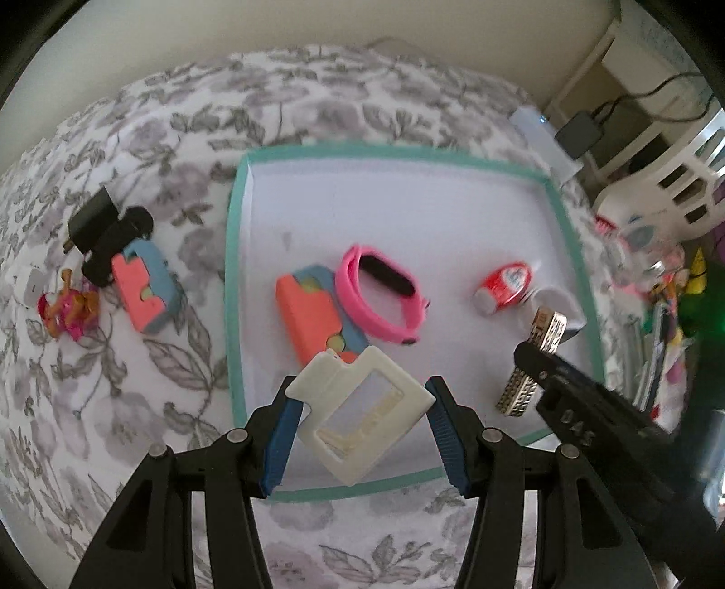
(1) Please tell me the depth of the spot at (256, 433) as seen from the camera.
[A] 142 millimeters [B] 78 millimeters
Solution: B
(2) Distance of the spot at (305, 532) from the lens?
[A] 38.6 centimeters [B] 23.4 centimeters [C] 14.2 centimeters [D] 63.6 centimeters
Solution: C
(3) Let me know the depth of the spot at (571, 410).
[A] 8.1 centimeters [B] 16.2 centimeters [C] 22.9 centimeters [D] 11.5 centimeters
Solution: A
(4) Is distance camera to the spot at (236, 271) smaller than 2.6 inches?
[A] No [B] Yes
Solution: A
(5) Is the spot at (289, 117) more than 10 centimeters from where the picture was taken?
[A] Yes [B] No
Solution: A
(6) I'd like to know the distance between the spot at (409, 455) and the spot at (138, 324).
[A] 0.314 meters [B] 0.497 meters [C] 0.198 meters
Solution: C
